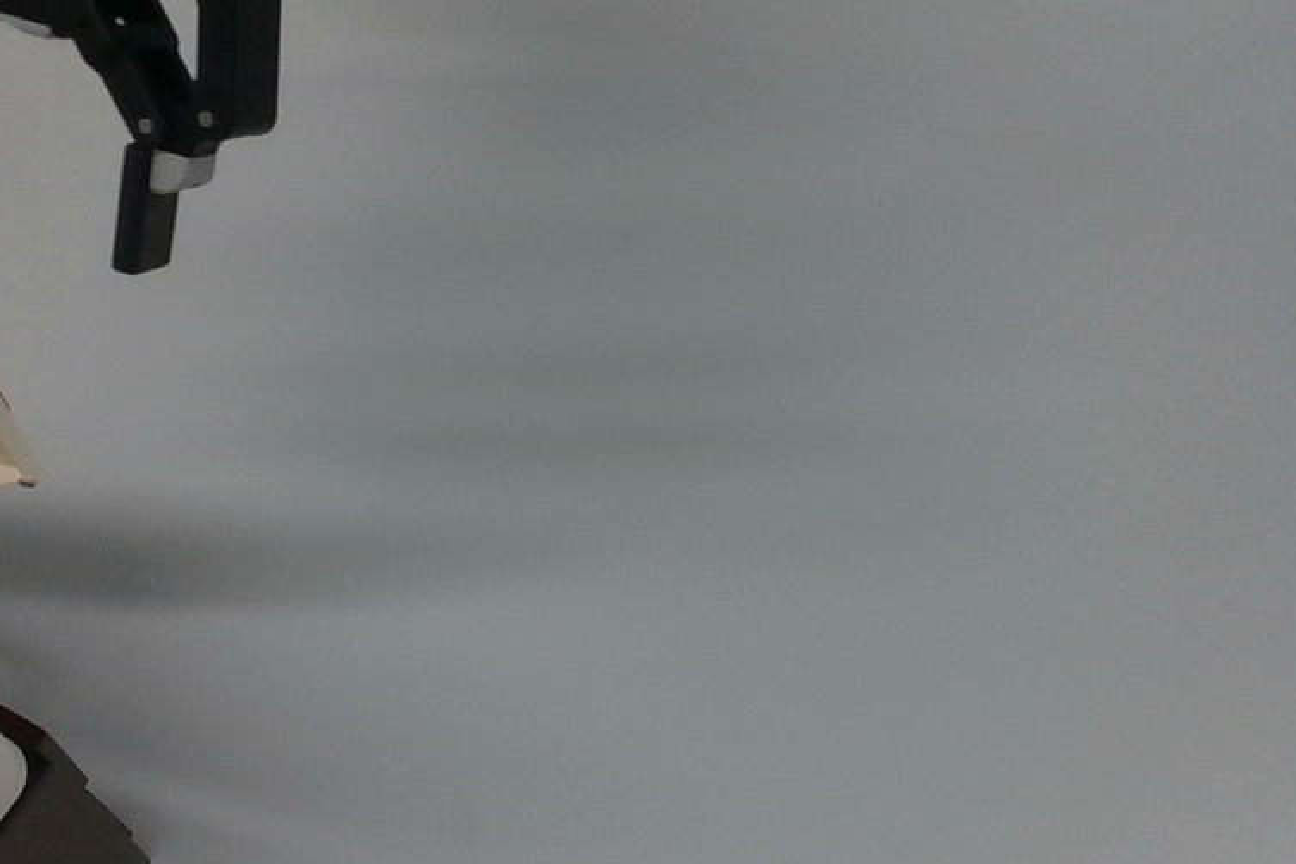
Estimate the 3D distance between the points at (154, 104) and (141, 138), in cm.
1.0
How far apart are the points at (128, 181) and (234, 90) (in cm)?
4.0
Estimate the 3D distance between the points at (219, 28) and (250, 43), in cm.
1.3
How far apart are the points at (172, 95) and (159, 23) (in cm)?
2.1
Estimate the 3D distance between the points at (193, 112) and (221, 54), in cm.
1.8
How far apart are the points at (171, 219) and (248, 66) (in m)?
0.05
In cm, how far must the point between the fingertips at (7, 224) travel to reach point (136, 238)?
5.0
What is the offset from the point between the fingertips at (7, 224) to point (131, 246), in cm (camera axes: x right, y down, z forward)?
4.3, 1.0, -2.2
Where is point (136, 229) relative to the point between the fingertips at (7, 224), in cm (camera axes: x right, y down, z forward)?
4.5, 0.5, -2.3
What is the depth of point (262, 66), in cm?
42.9
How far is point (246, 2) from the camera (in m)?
0.42
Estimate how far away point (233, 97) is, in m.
0.42
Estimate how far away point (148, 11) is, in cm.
44.0
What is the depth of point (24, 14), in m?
0.43
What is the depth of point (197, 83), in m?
0.41
